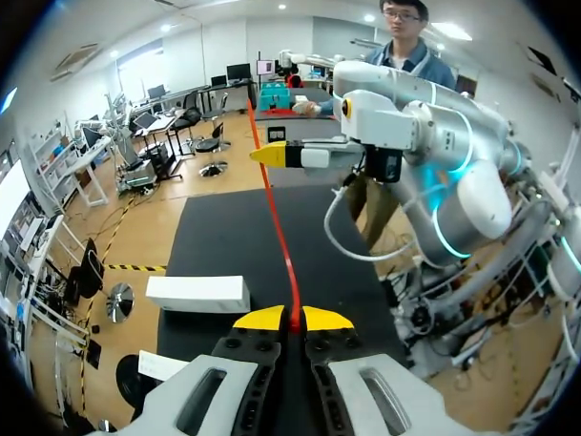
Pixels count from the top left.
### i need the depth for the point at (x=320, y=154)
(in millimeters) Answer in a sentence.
The point at (x=320, y=154) is at a depth of 209 millimeters.

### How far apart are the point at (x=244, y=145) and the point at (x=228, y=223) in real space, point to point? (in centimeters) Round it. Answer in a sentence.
From the point at (x=244, y=145) to the point at (x=228, y=223) it is 255 centimeters.

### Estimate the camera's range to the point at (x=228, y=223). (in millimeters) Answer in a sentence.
From the lens, the point at (x=228, y=223) is about 738 millimeters away.

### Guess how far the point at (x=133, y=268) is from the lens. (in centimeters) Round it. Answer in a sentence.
The camera sees the point at (x=133, y=268) at a depth of 139 centimeters.

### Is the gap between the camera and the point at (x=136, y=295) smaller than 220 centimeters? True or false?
true

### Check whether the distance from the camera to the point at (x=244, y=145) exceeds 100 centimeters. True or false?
true

